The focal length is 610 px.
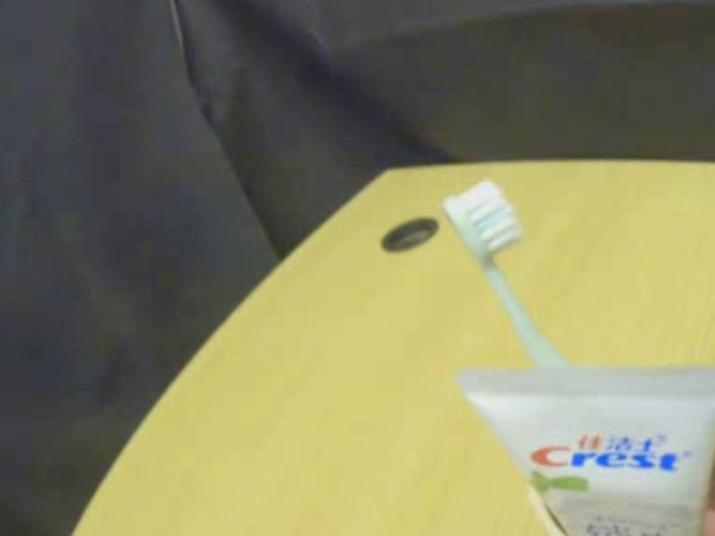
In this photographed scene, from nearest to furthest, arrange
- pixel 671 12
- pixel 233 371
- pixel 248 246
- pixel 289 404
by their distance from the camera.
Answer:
pixel 671 12, pixel 289 404, pixel 233 371, pixel 248 246

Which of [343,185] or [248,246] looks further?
[248,246]

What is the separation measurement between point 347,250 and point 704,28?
46.1cm

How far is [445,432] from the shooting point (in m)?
0.401

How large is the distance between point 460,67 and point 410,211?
23.1 cm

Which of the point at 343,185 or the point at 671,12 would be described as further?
the point at 343,185

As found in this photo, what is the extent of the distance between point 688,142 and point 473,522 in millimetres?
388

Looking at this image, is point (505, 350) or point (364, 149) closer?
point (505, 350)

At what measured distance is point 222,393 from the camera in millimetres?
585

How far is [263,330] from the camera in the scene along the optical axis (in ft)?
2.116

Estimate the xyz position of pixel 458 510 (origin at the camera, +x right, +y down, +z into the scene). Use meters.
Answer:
(0.055, 0.168, 0.341)

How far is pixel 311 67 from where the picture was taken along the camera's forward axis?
2.094ft

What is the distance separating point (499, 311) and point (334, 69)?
0.356 metres

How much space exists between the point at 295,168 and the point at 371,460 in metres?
0.453

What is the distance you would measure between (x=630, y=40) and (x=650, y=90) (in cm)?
5.4

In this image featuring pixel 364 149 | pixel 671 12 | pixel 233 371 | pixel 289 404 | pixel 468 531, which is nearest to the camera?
pixel 468 531

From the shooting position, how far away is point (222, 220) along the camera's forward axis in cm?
89.4

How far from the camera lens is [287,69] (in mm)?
660

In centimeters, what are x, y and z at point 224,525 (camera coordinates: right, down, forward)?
(-12.9, 20.9, 43.5)

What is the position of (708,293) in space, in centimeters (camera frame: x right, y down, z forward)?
(26.7, 1.7, 39.9)

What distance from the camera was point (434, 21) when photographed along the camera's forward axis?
51.7cm

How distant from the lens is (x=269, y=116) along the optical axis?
2.356ft

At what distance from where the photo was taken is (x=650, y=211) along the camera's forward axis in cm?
52.0
